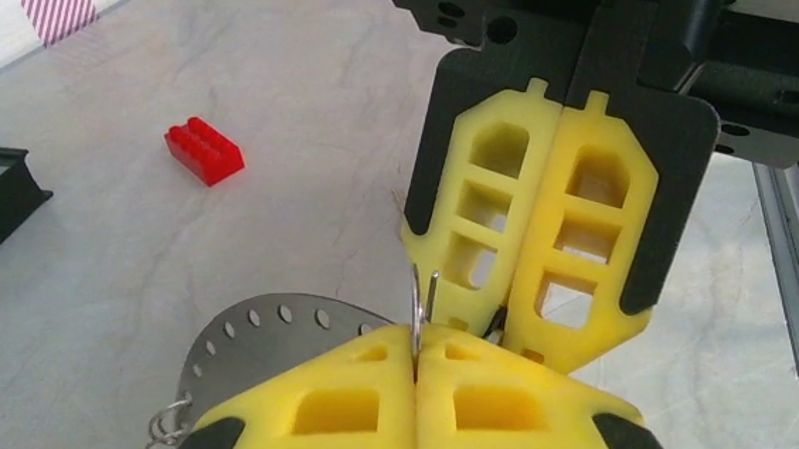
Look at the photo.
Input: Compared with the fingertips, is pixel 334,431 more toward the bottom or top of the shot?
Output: Pixel 334,431 is closer to the bottom edge than the fingertips.
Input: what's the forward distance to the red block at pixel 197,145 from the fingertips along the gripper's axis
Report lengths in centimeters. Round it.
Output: About 31 centimeters, forward only.
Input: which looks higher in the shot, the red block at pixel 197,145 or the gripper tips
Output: The red block at pixel 197,145 is higher in the shot.
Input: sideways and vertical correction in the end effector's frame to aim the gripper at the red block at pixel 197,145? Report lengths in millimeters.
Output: Move the gripper 161 millimeters to the left and 109 millimeters down.
